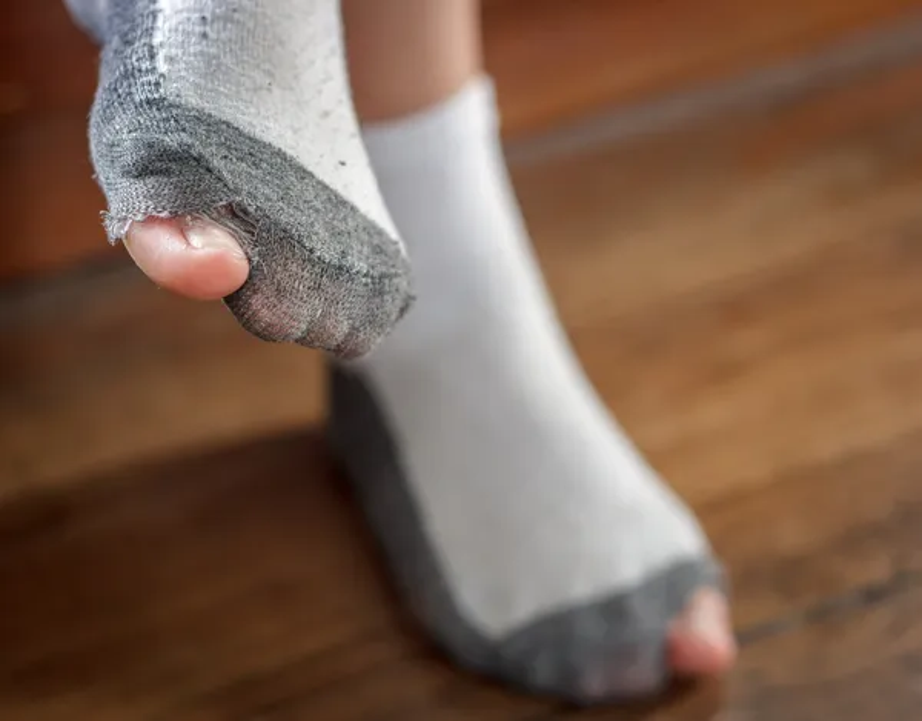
Quick one: depth of the sock at [506, 445]? About 0.591 m
In the real world, how wide is the sock at [506, 445]? About 0.085 m
